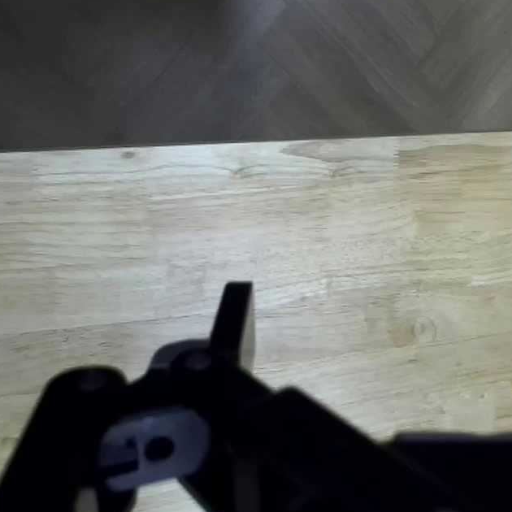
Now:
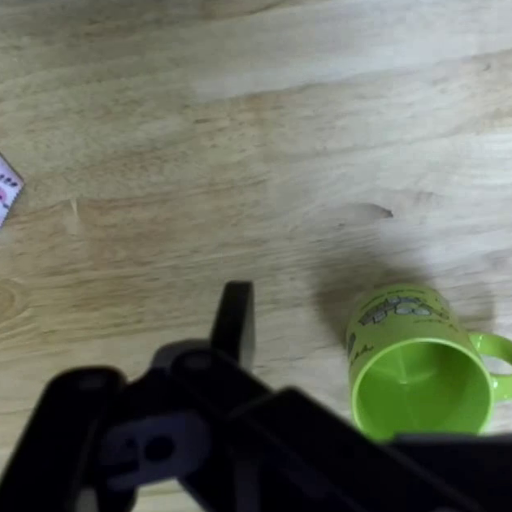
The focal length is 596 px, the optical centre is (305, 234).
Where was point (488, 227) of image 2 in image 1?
hidden
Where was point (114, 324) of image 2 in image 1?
out of view
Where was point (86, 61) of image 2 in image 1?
out of view
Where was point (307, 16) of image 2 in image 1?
out of view
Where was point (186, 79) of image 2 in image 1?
out of view
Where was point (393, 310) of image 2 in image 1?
out of view
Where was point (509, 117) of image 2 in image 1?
hidden
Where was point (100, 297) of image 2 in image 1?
out of view
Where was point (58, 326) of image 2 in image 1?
out of view
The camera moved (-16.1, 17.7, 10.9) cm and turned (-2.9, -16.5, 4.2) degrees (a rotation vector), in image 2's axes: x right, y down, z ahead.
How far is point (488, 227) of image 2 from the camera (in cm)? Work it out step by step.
Same point in image 1: hidden, so can't triangulate
Depth: about 42.5 cm
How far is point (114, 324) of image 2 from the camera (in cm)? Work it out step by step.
Same point in image 1: out of view, so can't triangulate
Depth: about 45.1 cm
